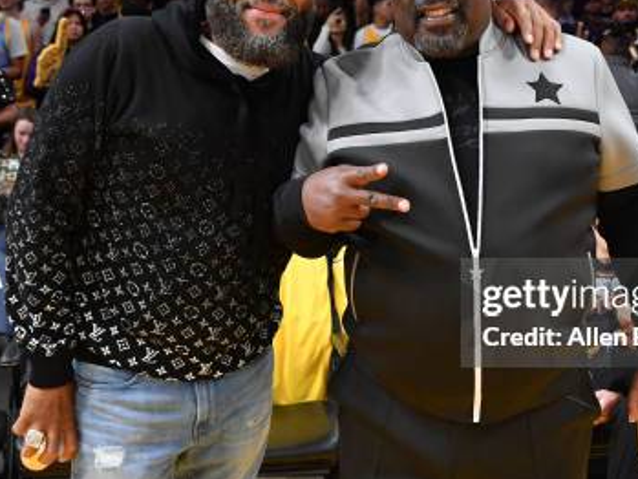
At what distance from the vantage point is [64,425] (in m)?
2.11

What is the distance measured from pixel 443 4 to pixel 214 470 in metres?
1.05

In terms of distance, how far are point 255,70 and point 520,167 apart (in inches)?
21.2

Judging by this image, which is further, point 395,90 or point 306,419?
point 306,419

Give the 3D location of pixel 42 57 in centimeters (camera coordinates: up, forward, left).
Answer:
(106, 641, 161)

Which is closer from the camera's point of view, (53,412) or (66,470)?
(53,412)

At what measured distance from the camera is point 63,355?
2071 mm

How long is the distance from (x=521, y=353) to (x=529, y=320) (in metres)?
0.06

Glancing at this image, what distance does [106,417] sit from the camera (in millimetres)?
2113

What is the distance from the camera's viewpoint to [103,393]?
2.11 m

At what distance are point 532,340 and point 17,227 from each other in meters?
0.97

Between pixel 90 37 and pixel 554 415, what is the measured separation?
1117 mm

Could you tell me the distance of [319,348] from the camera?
12.3 feet

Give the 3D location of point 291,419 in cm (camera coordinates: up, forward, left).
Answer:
(-58, 359, 9)

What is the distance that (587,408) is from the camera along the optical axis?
2.04m

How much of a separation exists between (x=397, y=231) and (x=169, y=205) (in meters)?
0.44

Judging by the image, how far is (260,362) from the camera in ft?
7.44

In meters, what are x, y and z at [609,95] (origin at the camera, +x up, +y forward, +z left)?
(0.27, 2.01, -0.54)

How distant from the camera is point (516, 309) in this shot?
1.93m

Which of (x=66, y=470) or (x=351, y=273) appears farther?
(x=66, y=470)

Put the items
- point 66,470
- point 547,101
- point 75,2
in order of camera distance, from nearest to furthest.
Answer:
point 547,101 < point 66,470 < point 75,2

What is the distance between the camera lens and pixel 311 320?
3783 mm

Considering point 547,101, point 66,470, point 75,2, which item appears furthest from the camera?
point 75,2
